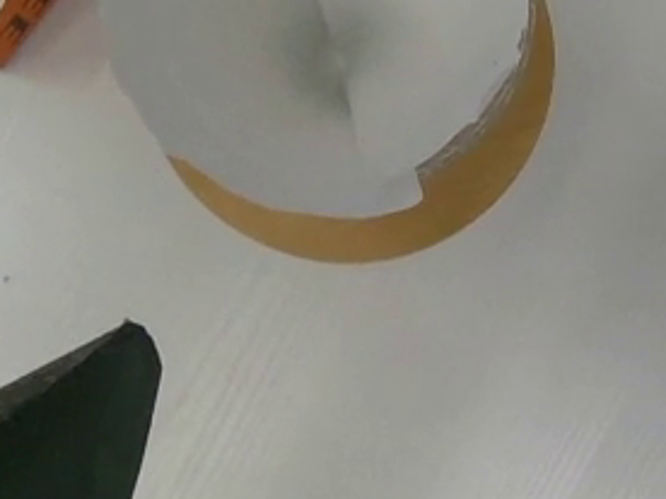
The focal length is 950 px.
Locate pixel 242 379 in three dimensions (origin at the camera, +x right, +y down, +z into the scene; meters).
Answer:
(-0.038, 0.056, 0.417)

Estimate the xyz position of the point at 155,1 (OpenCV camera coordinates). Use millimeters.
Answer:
(-40, -57, 221)

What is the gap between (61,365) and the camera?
0.126 meters

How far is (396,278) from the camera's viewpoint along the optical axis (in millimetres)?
412

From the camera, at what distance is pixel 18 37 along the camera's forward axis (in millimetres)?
425

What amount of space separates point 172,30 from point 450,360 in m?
0.228

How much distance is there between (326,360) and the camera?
41.4cm

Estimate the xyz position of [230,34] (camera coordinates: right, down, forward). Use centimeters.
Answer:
(-2.5, -5.4, 24.2)

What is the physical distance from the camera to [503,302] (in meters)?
0.408

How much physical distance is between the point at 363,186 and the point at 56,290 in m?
0.257

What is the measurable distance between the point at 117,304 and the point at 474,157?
21.1 cm

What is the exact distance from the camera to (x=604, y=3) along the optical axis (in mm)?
412

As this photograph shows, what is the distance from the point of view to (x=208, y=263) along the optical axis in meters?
0.421

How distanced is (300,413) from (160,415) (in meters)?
0.060

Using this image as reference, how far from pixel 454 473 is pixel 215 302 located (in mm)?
127

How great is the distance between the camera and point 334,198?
0.204m

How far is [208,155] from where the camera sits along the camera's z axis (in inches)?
8.21

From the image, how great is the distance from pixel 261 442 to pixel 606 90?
216 millimetres
